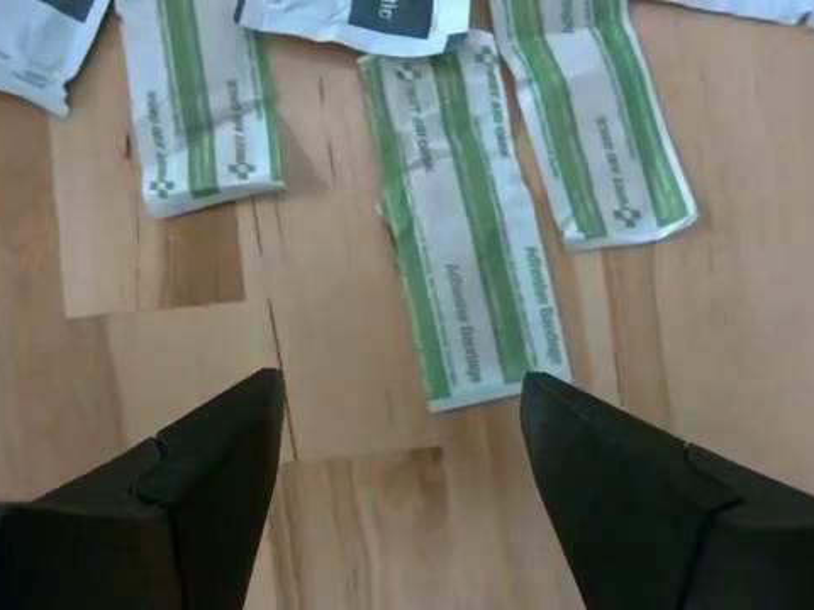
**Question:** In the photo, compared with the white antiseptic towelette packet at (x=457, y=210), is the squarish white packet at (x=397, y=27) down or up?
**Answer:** up

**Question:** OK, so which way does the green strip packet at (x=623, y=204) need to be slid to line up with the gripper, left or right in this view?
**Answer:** left

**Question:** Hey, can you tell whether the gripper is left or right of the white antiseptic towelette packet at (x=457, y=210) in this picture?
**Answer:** left

